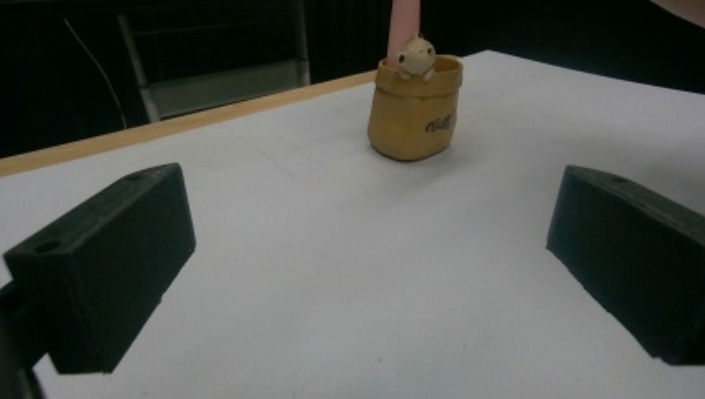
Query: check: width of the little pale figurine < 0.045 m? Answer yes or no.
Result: yes
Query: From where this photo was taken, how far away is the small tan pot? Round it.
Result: 0.30 m
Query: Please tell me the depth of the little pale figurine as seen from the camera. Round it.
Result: 0.27 m
